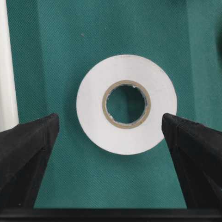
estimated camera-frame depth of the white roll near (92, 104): 0.224 m
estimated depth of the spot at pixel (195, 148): 0.118 m
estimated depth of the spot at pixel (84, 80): 0.223 m
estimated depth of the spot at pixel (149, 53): 0.242 m
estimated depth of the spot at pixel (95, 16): 0.241 m
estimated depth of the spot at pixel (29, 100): 0.240 m
